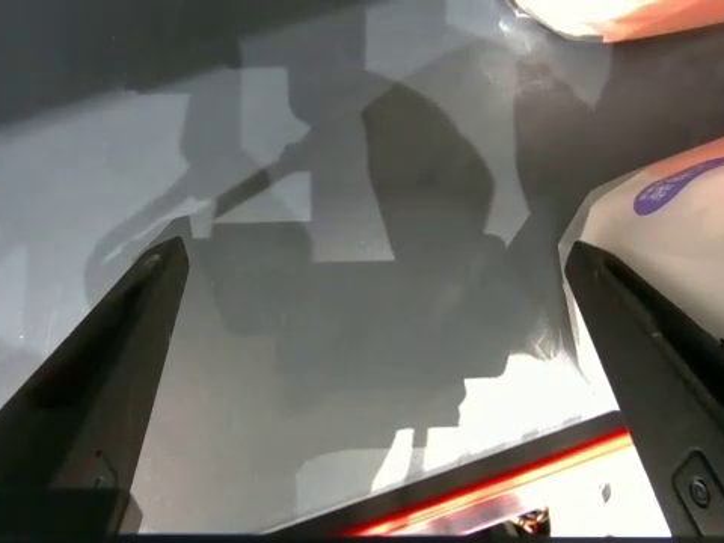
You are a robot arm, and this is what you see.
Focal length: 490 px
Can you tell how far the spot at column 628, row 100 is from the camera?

0.150 m.

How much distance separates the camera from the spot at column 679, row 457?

0.088 m.

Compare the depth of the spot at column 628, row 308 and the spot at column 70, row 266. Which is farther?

The spot at column 70, row 266.

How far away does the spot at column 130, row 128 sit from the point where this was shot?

0.135 m.

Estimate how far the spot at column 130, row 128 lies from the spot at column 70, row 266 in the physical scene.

0.041 m.

